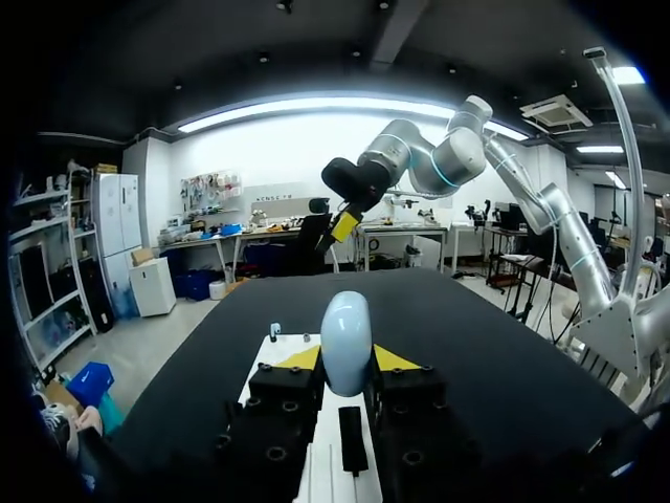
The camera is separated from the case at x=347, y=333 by 9 centimetres.
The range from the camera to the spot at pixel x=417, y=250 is 304 centimetres.
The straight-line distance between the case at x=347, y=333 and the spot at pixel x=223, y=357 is 33 centimetres.
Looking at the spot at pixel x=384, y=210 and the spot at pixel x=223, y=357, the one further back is the spot at pixel x=384, y=210.
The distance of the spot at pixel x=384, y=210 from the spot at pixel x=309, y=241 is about 132 centimetres.
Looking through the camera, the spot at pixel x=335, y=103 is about 232 centimetres away.
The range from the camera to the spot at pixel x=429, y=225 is 239 centimetres.
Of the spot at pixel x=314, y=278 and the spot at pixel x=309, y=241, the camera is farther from the spot at pixel x=309, y=241.
